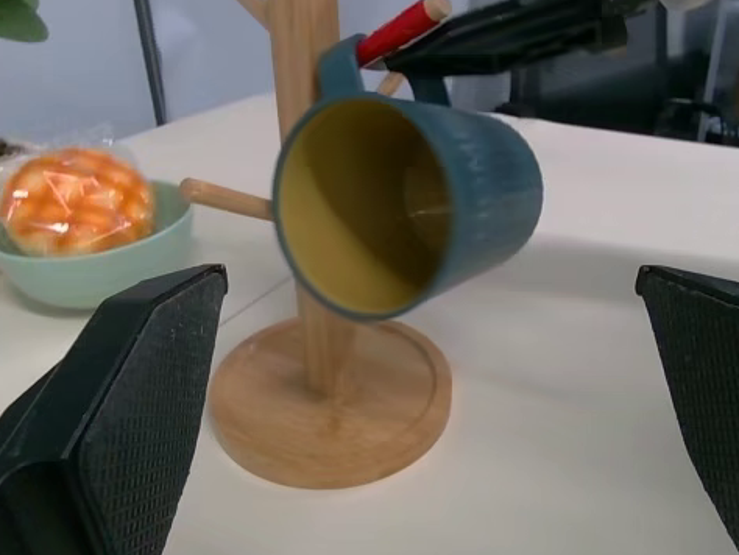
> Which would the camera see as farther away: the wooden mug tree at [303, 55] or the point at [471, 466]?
the point at [471, 466]
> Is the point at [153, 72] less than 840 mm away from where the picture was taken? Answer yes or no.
no
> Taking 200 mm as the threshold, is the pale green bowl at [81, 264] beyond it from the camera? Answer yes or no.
yes
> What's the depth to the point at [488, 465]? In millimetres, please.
290 mm
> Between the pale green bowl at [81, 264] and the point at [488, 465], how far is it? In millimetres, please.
257 mm
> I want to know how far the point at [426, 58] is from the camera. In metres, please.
0.223 m
